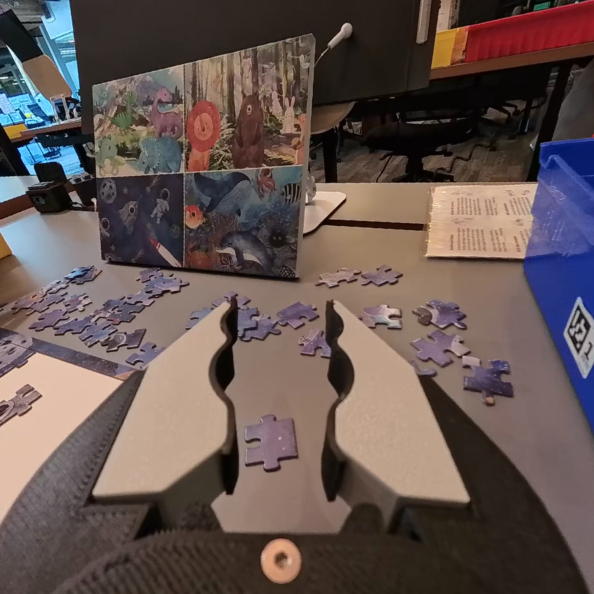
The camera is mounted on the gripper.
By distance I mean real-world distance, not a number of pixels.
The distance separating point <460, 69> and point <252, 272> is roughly 140.0 centimeters.
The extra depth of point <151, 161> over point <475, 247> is 5.9 centimeters.
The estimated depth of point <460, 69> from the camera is 133.7 centimeters.
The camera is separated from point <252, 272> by 37.6 centimeters.
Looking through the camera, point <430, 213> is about 45.1 centimeters away.
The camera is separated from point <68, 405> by 24.5 centimeters.
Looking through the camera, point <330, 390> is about 22.8 centimeters away.
